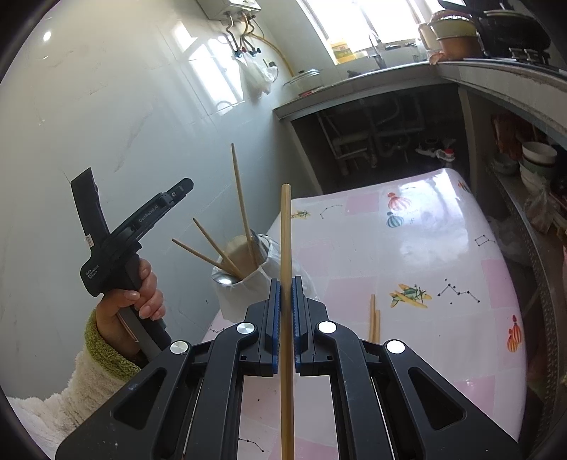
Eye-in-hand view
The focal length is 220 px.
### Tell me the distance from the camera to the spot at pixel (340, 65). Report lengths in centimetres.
That's 120.3 cm.

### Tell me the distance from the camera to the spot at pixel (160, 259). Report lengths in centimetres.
That's 59.1 cm.

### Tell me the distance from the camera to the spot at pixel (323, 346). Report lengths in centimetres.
That's 7.0 cm.

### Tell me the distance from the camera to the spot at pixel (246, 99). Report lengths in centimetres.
That's 94.2 cm.

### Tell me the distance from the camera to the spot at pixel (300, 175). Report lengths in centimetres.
That's 132.6 cm.

